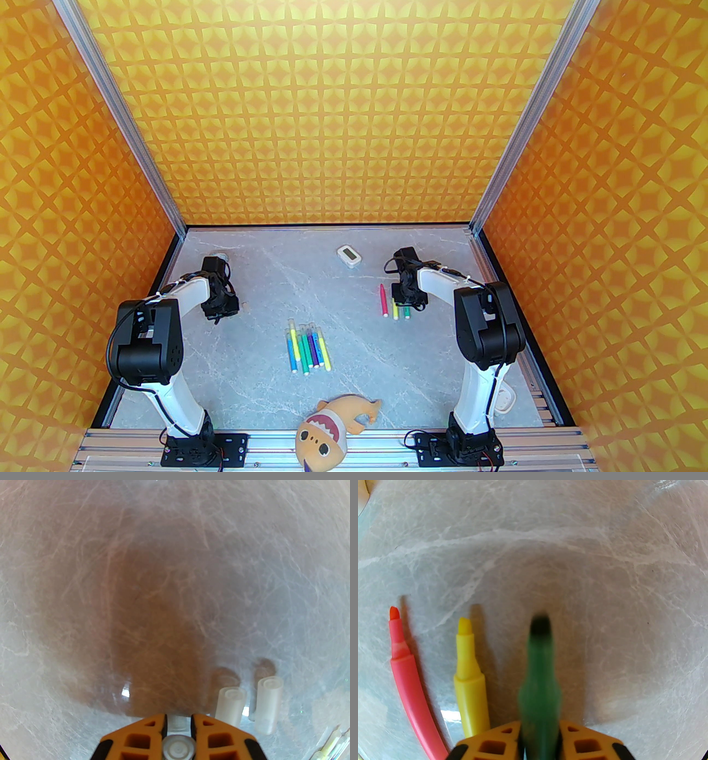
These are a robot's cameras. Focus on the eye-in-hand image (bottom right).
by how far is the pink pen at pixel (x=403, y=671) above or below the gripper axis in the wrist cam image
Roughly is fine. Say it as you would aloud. Three centimetres up.
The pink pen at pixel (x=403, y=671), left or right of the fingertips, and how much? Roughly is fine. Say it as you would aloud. Seven centimetres to the left.
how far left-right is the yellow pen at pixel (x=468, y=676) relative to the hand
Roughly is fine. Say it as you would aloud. Three centimetres to the left.
